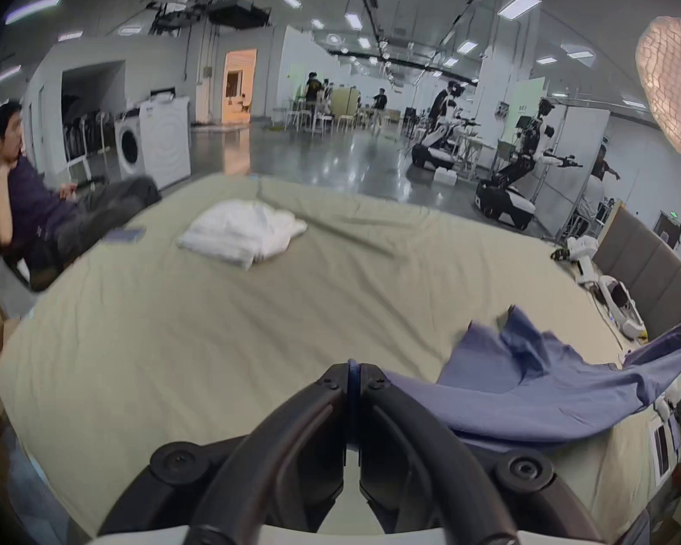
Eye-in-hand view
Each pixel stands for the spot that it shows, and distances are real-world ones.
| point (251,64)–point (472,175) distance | 620 centimeters |
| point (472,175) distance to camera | 321 centimeters |
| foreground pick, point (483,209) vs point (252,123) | point (483,209) |
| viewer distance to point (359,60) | 480 centimeters |
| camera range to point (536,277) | 60 centimeters |
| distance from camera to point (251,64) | 459 centimeters |
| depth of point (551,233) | 214 centimeters |
